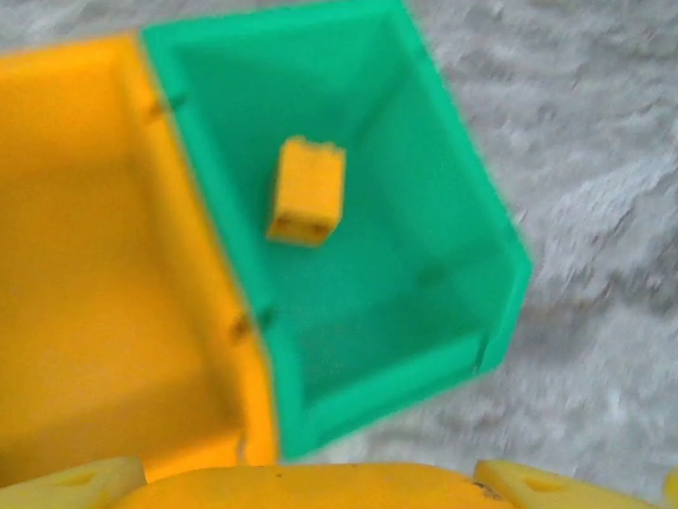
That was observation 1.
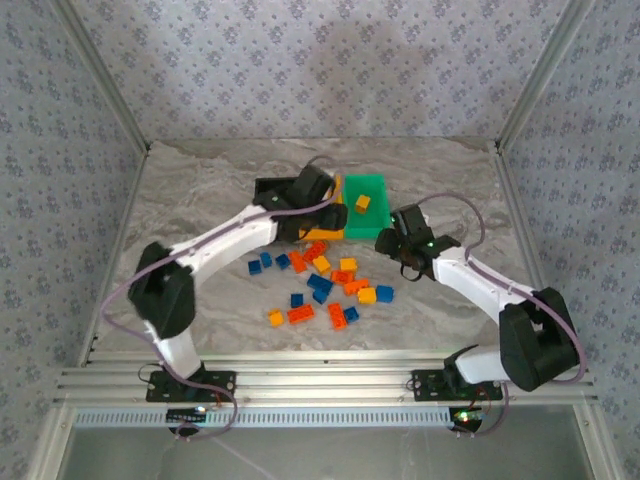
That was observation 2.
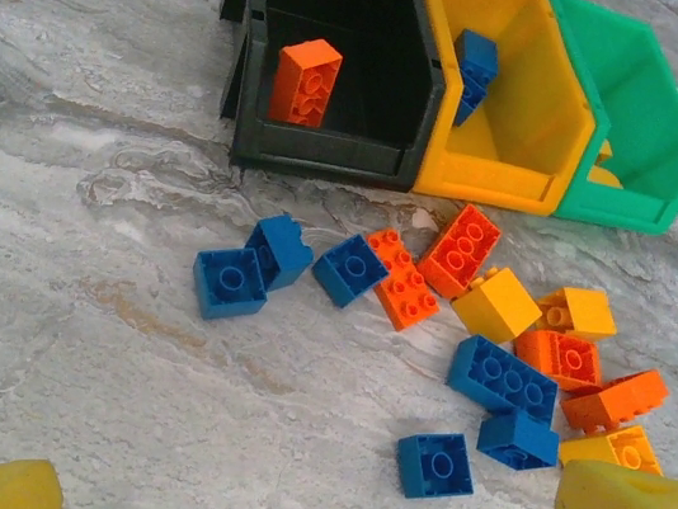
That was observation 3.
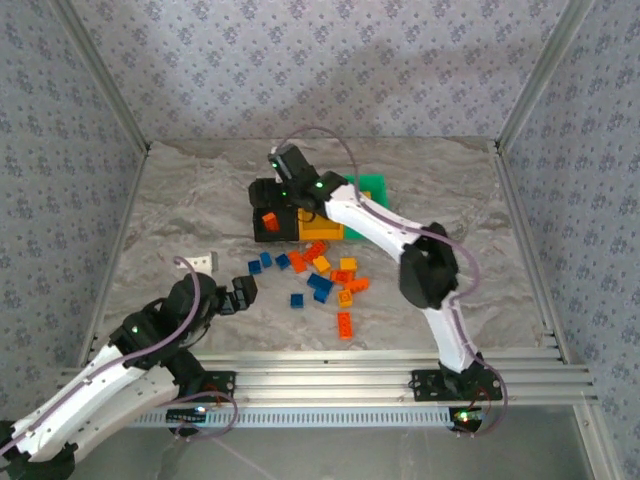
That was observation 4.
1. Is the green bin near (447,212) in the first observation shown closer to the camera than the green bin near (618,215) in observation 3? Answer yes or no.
Yes
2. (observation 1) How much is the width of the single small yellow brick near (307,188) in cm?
About 3.3 cm
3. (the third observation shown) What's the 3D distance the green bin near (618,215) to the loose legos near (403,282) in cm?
About 20.2 cm
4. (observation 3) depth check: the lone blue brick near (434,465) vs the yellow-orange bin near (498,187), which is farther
The yellow-orange bin
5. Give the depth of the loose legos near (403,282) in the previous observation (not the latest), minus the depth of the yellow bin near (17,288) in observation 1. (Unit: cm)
8.2 cm
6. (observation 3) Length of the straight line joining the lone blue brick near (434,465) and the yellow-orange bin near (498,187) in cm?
About 19.2 cm
